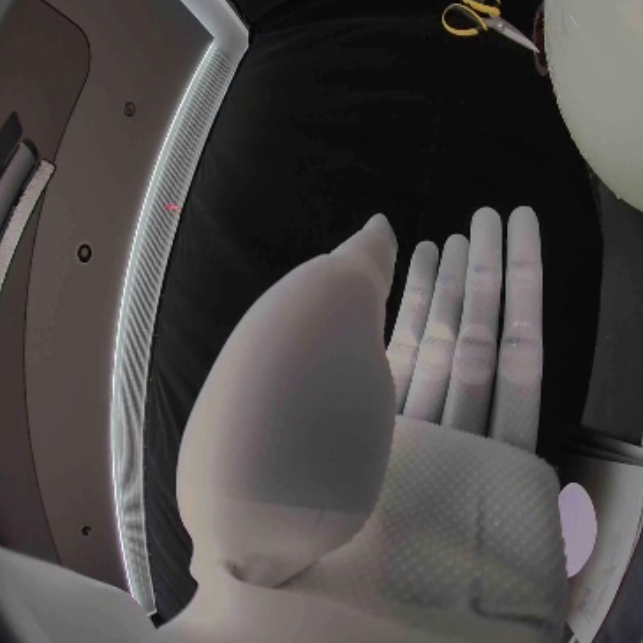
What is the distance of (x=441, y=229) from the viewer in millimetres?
542

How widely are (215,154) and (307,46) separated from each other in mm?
609

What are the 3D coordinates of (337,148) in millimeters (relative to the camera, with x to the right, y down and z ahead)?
(44, -452, 700)

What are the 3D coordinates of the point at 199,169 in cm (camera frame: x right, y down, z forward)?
(-66.4, -62.2, 108.9)

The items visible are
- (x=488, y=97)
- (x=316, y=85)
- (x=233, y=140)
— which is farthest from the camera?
(x=233, y=140)

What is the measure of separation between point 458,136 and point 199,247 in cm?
107.4

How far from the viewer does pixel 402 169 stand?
59.4cm

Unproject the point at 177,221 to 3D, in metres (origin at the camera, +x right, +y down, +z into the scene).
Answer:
(-0.800, -0.415, 1.140)

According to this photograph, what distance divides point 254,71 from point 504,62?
115.7 centimetres

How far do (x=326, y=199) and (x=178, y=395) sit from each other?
0.957 meters

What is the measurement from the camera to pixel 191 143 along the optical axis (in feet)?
3.452

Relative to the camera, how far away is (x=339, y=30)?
2.353 ft

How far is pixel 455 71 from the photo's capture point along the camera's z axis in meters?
0.506

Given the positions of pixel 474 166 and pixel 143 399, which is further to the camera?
pixel 143 399

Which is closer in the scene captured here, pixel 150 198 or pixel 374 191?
pixel 374 191

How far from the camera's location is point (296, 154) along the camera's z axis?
2.555 ft

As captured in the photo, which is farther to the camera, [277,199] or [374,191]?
[277,199]

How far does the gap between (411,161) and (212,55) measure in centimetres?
121.5

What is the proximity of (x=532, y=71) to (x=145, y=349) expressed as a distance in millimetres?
1992

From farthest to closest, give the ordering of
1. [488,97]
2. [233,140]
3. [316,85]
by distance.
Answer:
[233,140] → [316,85] → [488,97]

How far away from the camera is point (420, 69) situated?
563mm

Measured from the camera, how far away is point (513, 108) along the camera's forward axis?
427 millimetres

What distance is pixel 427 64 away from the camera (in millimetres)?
551
